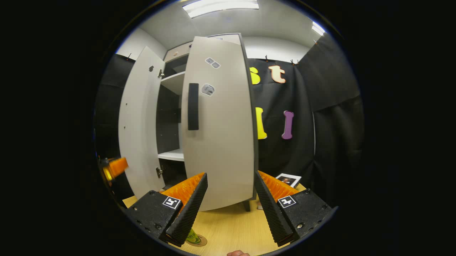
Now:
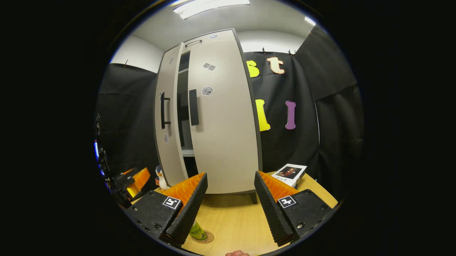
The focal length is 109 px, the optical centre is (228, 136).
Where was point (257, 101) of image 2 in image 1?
[256, 108]
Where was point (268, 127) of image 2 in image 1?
[264, 136]
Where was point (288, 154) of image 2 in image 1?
[283, 164]
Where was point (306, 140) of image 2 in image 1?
[301, 150]
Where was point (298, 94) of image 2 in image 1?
[296, 105]
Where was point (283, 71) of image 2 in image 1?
[283, 80]
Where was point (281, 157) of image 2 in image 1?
[276, 166]
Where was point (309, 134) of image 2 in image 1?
[304, 145]
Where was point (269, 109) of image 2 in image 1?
[267, 118]
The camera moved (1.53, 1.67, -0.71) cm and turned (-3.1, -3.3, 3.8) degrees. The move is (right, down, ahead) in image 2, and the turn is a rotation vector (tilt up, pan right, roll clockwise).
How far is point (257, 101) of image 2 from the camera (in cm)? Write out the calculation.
In image 1: (256, 108)
Lens distortion: too large to triangulate
Depth by eye ~ 77.4 cm
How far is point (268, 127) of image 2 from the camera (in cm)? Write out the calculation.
In image 1: (264, 136)
Lens distortion: small
With the camera's turn undone = (264, 136) rotated by (3.1, 3.3, -3.8) degrees = (271, 127)
Shift in x = 271 - 268 = 3 px, too small to triangulate
Depth by eye ~ 79.3 cm
